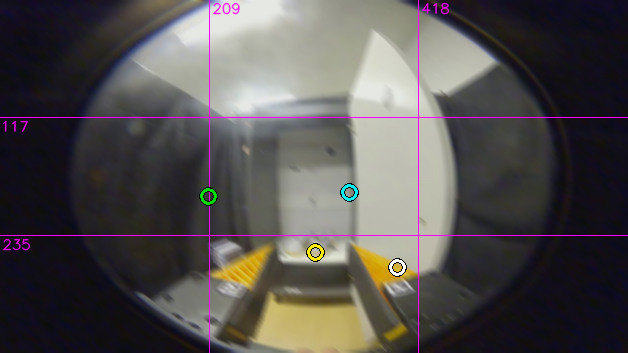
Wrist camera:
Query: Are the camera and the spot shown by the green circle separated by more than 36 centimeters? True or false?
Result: true
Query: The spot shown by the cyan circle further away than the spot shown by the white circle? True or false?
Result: true
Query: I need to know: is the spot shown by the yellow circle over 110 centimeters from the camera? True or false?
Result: false
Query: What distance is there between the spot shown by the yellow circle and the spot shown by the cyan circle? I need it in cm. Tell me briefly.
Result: Best guess: 36.0 centimeters.
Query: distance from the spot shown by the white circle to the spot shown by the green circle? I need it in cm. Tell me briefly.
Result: The distance is about 109.3 centimeters.
